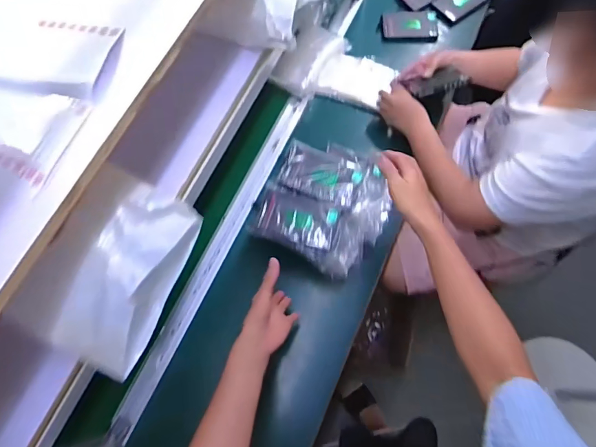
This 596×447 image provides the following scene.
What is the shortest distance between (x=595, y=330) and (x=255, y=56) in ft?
4.461

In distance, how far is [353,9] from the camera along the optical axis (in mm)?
1017

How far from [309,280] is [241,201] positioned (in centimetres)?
21.8

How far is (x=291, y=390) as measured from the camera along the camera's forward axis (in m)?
0.737

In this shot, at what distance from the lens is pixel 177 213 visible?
0.535m

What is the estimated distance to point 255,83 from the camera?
71.6 cm

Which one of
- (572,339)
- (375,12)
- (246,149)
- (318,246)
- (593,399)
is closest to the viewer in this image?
(318,246)

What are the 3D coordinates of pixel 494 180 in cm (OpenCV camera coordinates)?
(35.0, -7.7, 72.4)

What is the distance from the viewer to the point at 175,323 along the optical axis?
78.4cm

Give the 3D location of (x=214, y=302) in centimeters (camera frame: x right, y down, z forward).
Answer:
(-16.7, 15.9, 81.2)

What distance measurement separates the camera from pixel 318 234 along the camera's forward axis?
0.672 meters

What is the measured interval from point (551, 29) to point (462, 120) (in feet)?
1.301

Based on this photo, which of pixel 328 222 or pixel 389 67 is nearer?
pixel 328 222

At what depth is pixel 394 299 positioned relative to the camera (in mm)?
1214

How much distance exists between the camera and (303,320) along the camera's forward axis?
2.536ft

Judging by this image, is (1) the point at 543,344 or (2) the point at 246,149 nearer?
(2) the point at 246,149

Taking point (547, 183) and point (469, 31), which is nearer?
point (547, 183)

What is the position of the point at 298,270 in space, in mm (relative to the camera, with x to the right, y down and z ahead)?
(1, 92, 794)

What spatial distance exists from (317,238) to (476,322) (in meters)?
0.272

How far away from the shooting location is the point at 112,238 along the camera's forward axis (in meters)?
0.475

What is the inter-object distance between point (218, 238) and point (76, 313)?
367 mm

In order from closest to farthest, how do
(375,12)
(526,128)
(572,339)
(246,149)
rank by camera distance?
(526,128) → (246,149) → (375,12) → (572,339)

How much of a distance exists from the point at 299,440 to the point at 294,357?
13.6 centimetres
